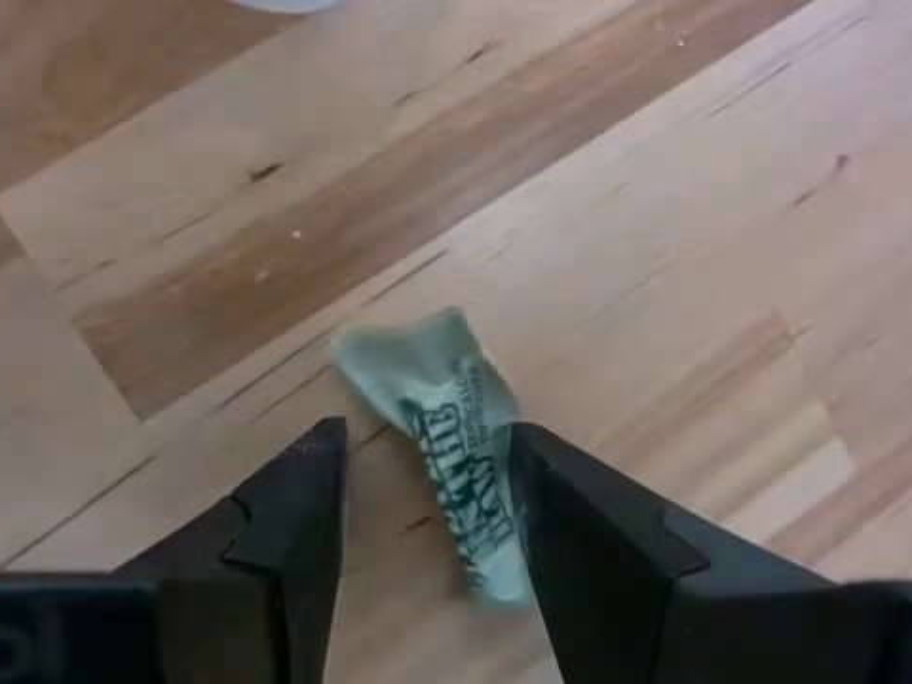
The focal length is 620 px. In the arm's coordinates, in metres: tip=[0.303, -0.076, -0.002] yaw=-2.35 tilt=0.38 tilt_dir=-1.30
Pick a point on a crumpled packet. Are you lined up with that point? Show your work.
Crumpled packet: at (453, 447)
Spot straight below the gripper: (434, 452)
Error right in the picture ~ 0.004 m
Error up in the picture ~ 0.001 m
Picture right, in the arm's axes = (cos(yaw), sin(yaw)) = (cos(-2.35), sin(-2.35)) = (-0.703, -0.711)
Picture up, in the arm's axes = (-sin(yaw), cos(yaw)) = (0.711, -0.703)
Move = error right * picture right + error up * picture up = 0.004 * (-0.703, -0.711) + 0.001 * (0.711, -0.703) = (-0.002, -0.004) m
Goal = tip + move = (0.303, -0.076) + (-0.002, -0.004) = (0.301, -0.080) m
Distance to move = sqrt((-0.002)**2 + (-0.004)**2) = 0.004 m
Lined up (within 0.02 m)? 0.004 < 0.02, so yes
